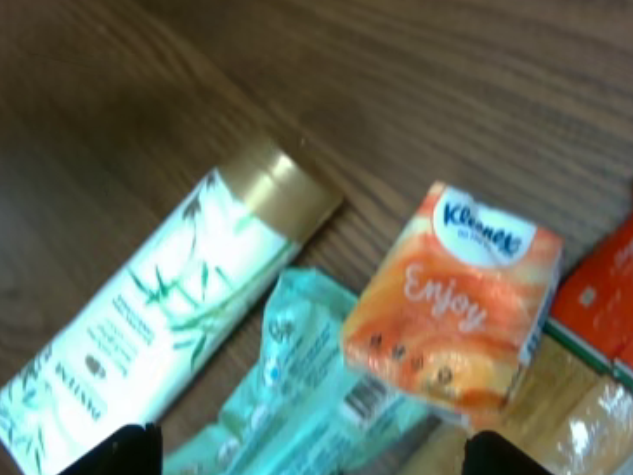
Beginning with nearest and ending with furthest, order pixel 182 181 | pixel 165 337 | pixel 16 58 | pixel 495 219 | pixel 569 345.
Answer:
1. pixel 569 345
2. pixel 495 219
3. pixel 165 337
4. pixel 182 181
5. pixel 16 58

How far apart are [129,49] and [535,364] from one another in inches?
10.20

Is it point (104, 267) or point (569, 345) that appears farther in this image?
point (104, 267)

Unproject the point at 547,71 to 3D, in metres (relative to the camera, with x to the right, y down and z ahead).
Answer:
(0.094, -0.068, 0.231)

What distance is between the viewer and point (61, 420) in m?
0.26

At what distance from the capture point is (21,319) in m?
0.30

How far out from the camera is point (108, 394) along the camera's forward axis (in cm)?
24.6

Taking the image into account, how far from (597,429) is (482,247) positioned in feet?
0.22

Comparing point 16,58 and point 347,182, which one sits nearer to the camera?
point 347,182

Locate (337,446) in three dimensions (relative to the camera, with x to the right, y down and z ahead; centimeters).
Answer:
(0.8, 7.8, 20.8)

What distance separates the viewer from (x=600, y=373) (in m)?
0.17

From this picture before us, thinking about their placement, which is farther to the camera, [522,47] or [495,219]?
[522,47]

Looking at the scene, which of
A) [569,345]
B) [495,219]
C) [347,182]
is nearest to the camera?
[569,345]

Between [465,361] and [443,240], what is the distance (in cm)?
4.4

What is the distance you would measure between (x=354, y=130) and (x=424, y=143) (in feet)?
0.11

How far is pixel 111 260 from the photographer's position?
0.29m

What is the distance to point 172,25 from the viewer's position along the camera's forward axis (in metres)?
0.30

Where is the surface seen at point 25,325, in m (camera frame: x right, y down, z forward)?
(-0.158, 0.048, 0.301)

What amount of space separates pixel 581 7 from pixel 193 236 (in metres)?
0.18

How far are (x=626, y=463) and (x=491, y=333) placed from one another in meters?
0.05

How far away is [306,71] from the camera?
0.27 meters

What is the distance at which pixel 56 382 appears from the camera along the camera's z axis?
0.835ft

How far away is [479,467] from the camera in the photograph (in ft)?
0.28
